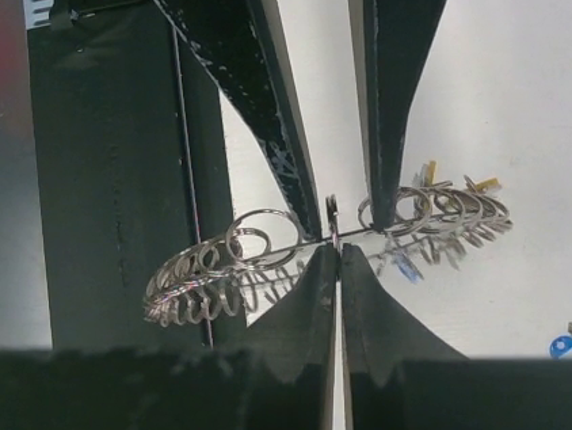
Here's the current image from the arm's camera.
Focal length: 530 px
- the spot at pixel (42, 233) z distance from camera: 46.9 centimetres
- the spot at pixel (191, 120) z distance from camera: 45.2 centimetres
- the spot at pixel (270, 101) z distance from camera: 11.1 centimetres
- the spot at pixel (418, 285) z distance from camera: 40.8 centimetres
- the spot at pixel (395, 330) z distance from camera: 8.7 centimetres
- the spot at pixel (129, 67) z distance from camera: 45.8 centimetres
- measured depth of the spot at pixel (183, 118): 45.0 centimetres
